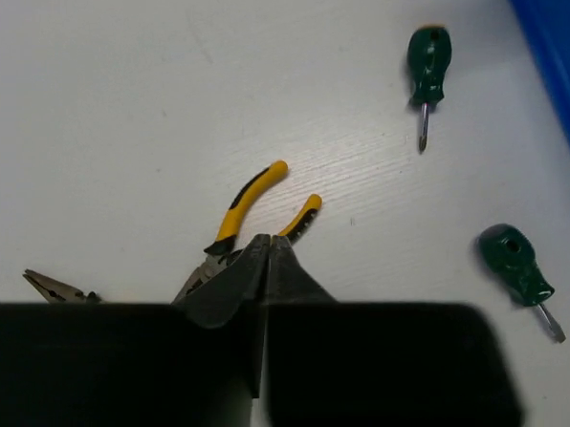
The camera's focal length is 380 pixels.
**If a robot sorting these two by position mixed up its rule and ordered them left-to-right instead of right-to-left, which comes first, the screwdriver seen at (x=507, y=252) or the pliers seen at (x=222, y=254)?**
The pliers

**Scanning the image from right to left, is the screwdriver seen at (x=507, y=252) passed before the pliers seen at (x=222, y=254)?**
Yes

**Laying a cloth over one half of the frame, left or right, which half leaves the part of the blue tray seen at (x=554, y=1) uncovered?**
Left

